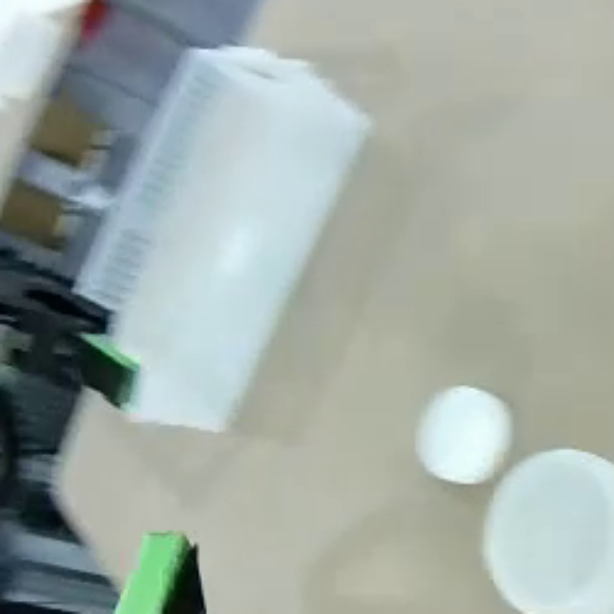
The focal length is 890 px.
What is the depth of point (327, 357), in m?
0.606
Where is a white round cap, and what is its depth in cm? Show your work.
Position in the image: (467, 423)
Edges: (465, 386), (465, 482)
Apparent size = 482 - 386 = 96 px
Physical size ≈ 5.4 cm
Distance = focal length × physical size / apparent size = 890 × 5.4 / 96 = 50.1 cm
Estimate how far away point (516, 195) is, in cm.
53.2
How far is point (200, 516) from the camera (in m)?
0.654
